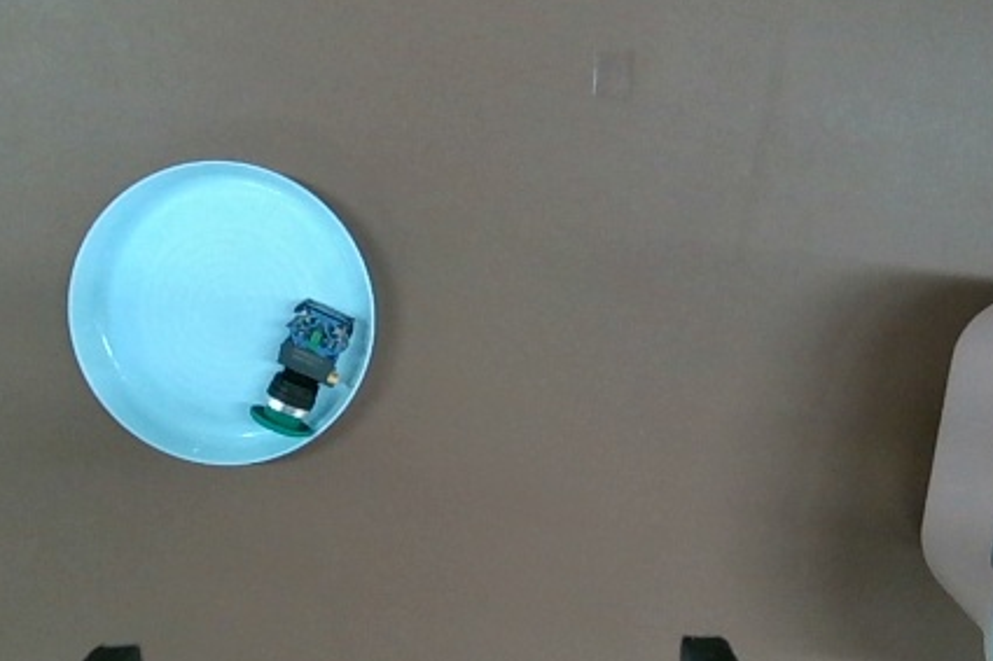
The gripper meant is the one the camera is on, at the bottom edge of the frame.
(1) Does the light blue plate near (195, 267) lie left or right of the jaws?
Solution: left
(2) how far ahead along the gripper direction is the light blue plate
Measure in cm.
Solution: about 39.2 cm
